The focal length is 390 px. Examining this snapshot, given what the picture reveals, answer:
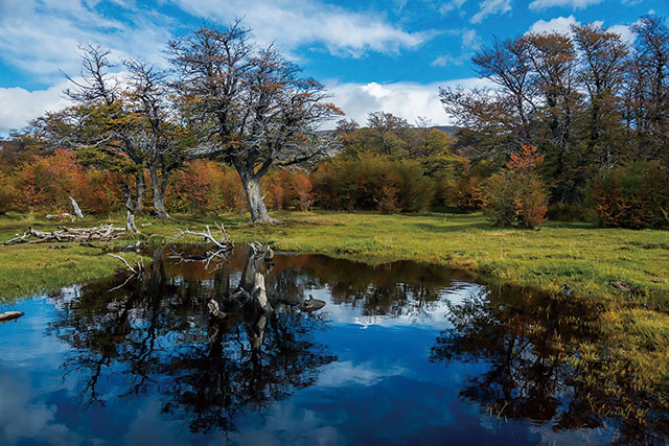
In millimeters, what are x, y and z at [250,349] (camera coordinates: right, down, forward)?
(-1564, 2351, 7250)

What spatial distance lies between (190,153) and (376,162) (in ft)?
71.6

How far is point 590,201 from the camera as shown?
24.9 metres

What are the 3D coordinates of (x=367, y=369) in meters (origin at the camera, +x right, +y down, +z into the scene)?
(0.57, 2.53, 6.75)

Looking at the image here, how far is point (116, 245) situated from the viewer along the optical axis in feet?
59.0

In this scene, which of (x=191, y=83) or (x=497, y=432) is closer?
(x=497, y=432)

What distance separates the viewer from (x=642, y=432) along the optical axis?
4.72 metres

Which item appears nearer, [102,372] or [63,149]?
[102,372]

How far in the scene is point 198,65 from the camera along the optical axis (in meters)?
26.1

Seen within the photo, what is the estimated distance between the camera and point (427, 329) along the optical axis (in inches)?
336

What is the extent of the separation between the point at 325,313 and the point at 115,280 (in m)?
7.03

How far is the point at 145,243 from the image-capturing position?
1986 centimetres

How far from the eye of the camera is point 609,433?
15.6ft

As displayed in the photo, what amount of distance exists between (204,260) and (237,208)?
24.8 metres

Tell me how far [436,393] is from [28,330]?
7995mm

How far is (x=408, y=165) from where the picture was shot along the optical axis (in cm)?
4188

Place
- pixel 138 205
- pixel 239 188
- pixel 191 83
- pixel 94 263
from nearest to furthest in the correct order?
pixel 94 263 < pixel 191 83 < pixel 138 205 < pixel 239 188

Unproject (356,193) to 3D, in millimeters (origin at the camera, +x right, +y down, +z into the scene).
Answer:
(2556, -3328, 44344)

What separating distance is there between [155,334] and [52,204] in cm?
3122

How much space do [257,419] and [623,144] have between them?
114 ft

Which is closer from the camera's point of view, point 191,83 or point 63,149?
point 191,83

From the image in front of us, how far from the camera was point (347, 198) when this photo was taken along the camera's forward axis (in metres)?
45.3

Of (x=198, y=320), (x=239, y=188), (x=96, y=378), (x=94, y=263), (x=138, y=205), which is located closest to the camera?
(x=96, y=378)
